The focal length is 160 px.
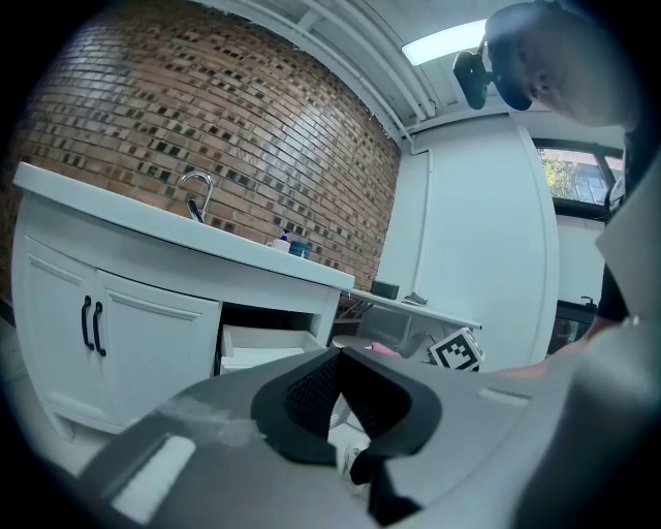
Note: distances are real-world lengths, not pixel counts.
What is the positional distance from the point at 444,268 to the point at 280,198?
1.232 meters

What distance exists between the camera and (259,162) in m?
0.701

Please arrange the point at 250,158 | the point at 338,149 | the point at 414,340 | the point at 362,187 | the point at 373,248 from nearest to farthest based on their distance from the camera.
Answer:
the point at 250,158, the point at 414,340, the point at 338,149, the point at 362,187, the point at 373,248

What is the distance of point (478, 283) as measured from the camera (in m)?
0.851

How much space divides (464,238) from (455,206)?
11.87 inches

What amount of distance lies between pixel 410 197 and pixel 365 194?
0.530 metres

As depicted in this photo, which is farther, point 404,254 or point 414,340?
point 404,254

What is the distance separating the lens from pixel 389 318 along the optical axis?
118.8cm

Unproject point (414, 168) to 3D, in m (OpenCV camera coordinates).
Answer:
(0.876, -1.060, 1.412)

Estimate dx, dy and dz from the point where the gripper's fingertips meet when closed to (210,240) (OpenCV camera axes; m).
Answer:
(-0.240, -0.103, 0.136)

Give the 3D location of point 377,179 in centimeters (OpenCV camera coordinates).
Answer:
(40.9, -81.9, 131.5)

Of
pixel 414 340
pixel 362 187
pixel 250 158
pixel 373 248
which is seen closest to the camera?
pixel 250 158

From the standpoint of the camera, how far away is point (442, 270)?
1.049 m

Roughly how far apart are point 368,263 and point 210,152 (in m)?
1.324

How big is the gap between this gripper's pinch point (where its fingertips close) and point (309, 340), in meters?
0.402

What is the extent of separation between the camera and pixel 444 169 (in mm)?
1172

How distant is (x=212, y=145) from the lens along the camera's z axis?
0.532 meters

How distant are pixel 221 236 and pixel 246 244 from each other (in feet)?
0.168

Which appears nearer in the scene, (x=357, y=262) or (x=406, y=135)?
(x=357, y=262)

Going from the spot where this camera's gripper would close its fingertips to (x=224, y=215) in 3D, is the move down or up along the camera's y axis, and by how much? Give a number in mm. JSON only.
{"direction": "up", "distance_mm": 302}

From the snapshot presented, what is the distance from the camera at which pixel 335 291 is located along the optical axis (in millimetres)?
500

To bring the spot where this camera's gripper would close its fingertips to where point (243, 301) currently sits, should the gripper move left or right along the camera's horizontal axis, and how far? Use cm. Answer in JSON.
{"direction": "left", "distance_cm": 22.0}

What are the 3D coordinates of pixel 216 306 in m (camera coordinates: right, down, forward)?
(-0.260, 0.088, 0.293)

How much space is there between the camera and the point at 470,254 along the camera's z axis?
3.043ft

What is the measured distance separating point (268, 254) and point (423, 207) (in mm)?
1456

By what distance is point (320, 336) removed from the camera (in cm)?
48.5

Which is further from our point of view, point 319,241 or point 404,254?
point 404,254
